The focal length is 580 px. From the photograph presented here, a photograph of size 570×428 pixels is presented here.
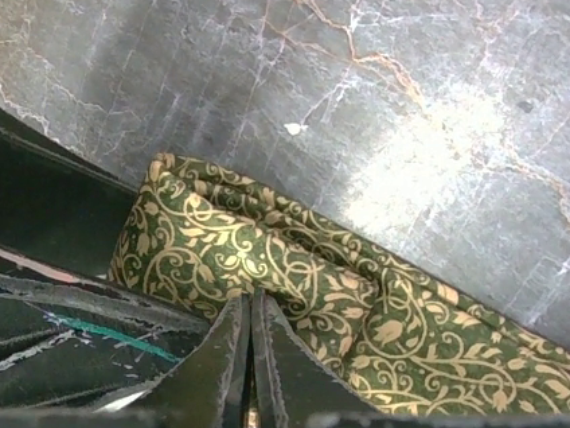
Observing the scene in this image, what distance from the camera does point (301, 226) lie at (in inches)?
6.50

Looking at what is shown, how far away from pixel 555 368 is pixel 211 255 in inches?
3.32

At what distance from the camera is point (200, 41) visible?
187 millimetres

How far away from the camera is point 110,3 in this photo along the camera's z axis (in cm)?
20.6

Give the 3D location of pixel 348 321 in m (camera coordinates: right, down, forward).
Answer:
(0.015, 0.026, 0.142)

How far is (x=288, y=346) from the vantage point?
10.5cm

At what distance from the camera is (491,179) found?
0.146m

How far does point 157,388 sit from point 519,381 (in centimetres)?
8.7

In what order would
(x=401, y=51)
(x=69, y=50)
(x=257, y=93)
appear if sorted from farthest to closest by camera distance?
(x=69, y=50), (x=257, y=93), (x=401, y=51)

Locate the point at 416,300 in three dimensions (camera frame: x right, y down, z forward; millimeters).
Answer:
(33, 22, 146)

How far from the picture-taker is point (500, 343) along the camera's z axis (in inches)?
5.33

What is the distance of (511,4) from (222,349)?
0.106 m

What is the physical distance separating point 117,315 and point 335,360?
0.055 metres

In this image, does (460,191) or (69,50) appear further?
(69,50)

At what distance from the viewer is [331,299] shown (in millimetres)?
141

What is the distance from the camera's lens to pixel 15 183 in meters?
0.158

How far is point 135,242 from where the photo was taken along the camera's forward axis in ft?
0.510

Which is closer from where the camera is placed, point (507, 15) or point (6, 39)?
point (507, 15)

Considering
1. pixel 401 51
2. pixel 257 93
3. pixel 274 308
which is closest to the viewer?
pixel 274 308

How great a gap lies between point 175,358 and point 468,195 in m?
0.083

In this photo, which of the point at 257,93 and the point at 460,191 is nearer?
the point at 460,191

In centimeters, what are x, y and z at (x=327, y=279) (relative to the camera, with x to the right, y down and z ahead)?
(1.0, 1.6, 14.1)

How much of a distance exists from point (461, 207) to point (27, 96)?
17.3cm
